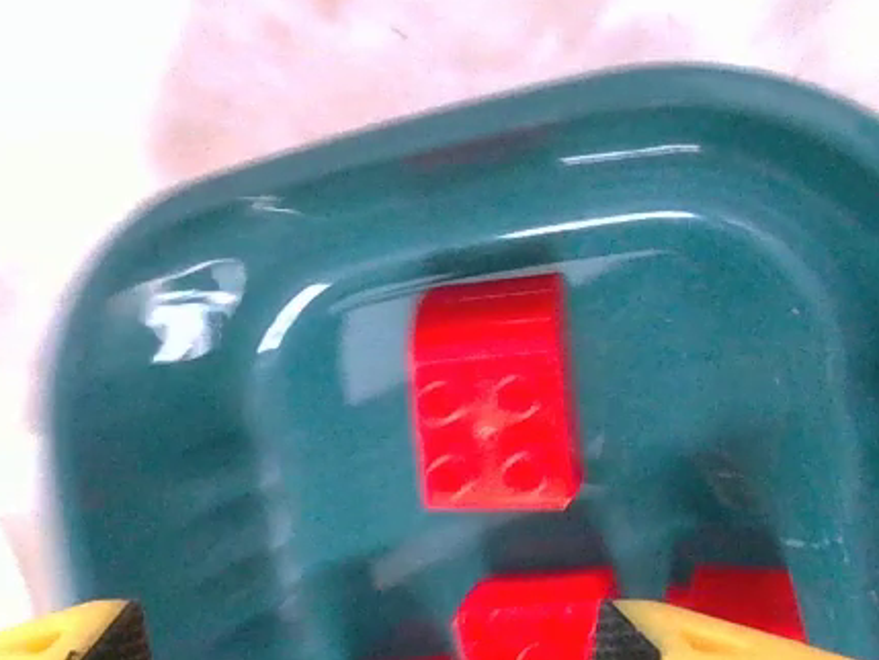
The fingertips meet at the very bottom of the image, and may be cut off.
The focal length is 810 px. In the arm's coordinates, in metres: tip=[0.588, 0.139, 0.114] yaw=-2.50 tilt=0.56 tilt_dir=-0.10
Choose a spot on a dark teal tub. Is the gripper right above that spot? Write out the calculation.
Dark teal tub: pixel (162, 490)
Going straight down, the gripper lands at: (529, 482)
Error right in the picture ~ -0.082 m
Error up in the picture ~ -0.008 m
Picture right, in the arm's axes = (cos(yaw), sin(yaw)) = (cos(-2.50), sin(-2.50)) = (-0.801, -0.598)
Picture up, in the arm's axes = (-sin(yaw), cos(yaw)) = (0.598, -0.801)
Move = error right * picture right + error up * picture up = -0.082 * (-0.801, -0.598) + (-0.008) * (0.598, -0.801) = (0.061, 0.055) m
Goal = tip + move = (0.588, 0.139) + (0.061, 0.055) = (0.649, 0.194) m
Length of the move = sqrt(0.061**2 + 0.055**2) = 0.082 m
Lined up (within 0.02 m)? 0.082 >= 0.02, so no
